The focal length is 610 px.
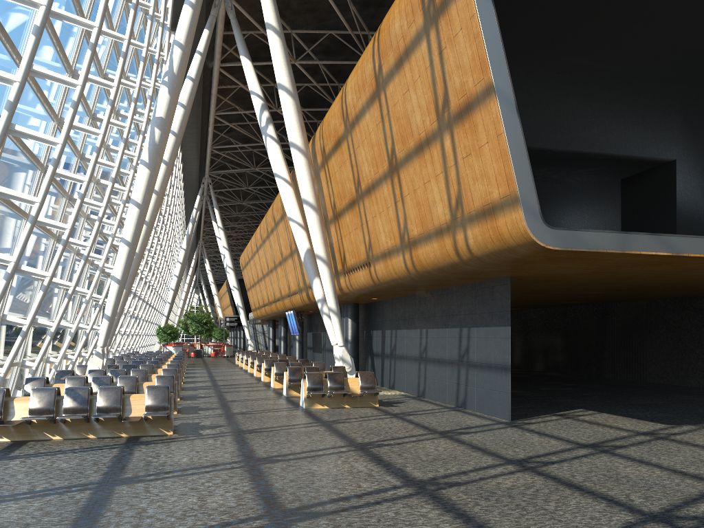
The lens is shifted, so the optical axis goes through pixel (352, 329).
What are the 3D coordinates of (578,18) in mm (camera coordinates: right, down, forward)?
(4692, -6454, 12554)

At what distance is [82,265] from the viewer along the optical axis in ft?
51.8

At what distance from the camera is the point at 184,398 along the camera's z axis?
1728 cm

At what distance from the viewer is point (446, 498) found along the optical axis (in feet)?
21.7

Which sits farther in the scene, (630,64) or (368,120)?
(630,64)

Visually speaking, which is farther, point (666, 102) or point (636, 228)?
point (636, 228)

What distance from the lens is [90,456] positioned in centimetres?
897

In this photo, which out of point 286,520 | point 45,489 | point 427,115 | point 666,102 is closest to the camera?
point 286,520

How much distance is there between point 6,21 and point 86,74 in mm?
1491

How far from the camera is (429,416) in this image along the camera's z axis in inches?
525

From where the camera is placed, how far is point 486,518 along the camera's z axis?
5899mm

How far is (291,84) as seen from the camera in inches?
695

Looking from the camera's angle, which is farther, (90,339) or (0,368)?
(90,339)

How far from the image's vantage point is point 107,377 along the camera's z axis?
13673 mm

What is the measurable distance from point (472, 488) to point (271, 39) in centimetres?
1492

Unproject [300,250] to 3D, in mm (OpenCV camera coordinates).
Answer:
(-1783, -2758, 21105)

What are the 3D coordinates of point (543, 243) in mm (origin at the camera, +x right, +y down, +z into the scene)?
(2779, -1260, 8798)

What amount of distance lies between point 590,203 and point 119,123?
13681 mm

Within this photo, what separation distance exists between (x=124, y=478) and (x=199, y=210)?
49259mm

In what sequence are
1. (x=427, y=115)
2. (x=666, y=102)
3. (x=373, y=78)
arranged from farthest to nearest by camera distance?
(x=666, y=102), (x=373, y=78), (x=427, y=115)

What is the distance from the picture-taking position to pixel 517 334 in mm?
32801

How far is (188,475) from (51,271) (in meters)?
7.64

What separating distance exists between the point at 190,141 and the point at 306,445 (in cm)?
3292
